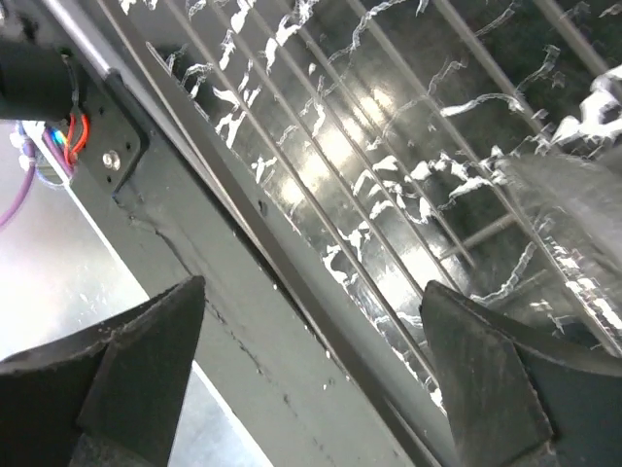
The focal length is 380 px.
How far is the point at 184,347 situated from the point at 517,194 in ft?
0.589

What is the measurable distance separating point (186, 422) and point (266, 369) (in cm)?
13.0

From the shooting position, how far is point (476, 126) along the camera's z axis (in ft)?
0.668

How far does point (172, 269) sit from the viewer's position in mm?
325

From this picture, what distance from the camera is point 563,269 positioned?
200 mm

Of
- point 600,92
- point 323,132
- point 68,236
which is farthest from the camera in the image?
point 68,236

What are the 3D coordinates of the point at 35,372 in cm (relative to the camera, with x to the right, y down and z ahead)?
(-4.6, 2.2, 6.2)

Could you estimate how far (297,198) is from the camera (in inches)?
10.30

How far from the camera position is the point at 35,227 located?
410 millimetres

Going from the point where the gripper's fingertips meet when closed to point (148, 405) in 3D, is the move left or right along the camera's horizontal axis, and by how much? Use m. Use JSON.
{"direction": "left", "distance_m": 0.042}

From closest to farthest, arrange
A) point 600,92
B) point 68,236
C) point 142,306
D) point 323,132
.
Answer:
point 142,306, point 600,92, point 323,132, point 68,236

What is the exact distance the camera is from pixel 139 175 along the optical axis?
0.321 metres

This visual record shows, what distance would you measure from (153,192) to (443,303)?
0.882 feet

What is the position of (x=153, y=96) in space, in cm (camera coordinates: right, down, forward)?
(-13.0, -11.3, 30.4)

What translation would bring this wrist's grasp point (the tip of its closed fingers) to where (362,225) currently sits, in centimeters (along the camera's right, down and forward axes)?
(3.2, -2.7, 9.6)

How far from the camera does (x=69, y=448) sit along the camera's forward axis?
0.070 metres

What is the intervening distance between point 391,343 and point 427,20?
0.639 feet

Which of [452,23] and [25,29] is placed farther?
[25,29]

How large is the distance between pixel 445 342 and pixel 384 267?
0.122m

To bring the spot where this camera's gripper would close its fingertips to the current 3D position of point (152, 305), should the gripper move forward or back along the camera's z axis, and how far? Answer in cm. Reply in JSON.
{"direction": "back", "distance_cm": 3.7}

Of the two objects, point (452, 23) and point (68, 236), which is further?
point (68, 236)

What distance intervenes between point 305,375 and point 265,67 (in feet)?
0.726

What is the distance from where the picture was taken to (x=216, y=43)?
26.3 cm

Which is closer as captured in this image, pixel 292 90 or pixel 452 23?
pixel 452 23

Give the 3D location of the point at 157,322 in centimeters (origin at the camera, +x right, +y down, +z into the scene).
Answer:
(-4.4, 2.4, 10.5)

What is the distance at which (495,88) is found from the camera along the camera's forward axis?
19.6cm

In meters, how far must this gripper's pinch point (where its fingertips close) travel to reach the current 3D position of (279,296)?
0.140
